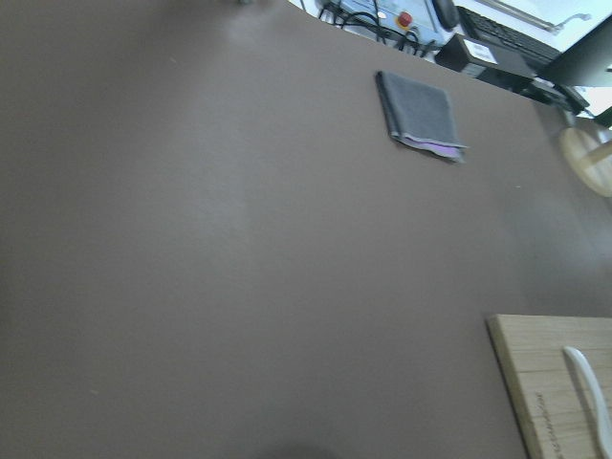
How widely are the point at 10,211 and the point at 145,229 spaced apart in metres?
0.091

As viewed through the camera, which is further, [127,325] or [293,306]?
[293,306]

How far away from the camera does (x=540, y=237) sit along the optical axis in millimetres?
666

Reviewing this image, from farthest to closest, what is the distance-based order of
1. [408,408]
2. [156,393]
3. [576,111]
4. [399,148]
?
[576,111] > [399,148] > [408,408] > [156,393]

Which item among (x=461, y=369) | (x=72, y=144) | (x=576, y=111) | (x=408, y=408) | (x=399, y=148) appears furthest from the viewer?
(x=576, y=111)

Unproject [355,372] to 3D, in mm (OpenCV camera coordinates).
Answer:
(42, 122, 387)

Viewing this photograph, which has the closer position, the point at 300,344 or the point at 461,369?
the point at 300,344

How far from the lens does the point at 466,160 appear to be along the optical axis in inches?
26.21

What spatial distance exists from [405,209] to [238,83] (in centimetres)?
24.1

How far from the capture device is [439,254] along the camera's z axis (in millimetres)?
524

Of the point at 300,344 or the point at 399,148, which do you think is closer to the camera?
the point at 300,344

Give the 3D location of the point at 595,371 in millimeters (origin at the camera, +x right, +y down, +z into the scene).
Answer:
(352, 170, 539)

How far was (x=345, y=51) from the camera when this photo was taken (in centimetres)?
63.8

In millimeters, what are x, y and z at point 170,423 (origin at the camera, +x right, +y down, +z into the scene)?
(-90, 126, 294)

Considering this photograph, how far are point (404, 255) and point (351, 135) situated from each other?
0.165 meters

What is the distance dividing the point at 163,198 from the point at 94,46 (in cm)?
16.9

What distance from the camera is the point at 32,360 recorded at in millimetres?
271

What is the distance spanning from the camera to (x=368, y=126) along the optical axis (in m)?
0.575

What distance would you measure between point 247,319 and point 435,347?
20.3cm

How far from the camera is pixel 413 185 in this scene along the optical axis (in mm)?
565

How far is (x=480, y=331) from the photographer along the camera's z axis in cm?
49.0

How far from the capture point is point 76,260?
31.3 cm

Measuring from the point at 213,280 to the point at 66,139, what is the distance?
16.2cm
